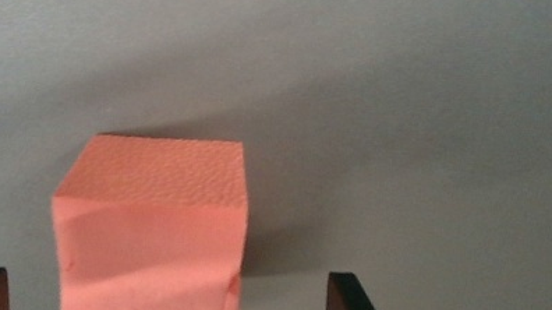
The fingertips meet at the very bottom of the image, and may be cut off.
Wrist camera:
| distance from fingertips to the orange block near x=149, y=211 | 30 mm. |
